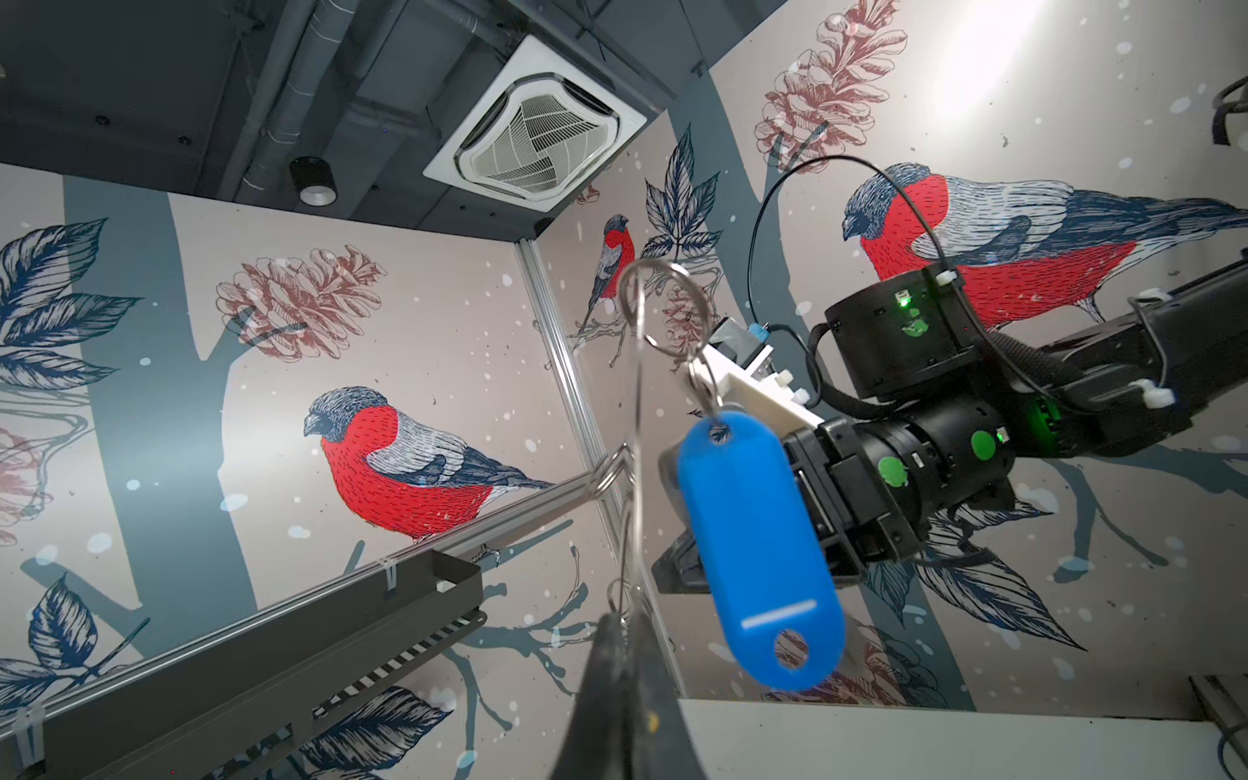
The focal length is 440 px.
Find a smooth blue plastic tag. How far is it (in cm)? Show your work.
Position in the image: (769, 575)
Endpoints: (705, 569), (814, 534)
Apparent span = sqrt((814 - 705)**2 + (569 - 534)**2) = 114 px
Physical span ~ 4.5 cm
Distance = focal length * physical span / apparent span = 440 * 4.5 / 114 = 17.4 cm
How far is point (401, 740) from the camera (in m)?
0.558
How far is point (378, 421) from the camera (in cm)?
67.0
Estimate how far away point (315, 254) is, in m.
0.678
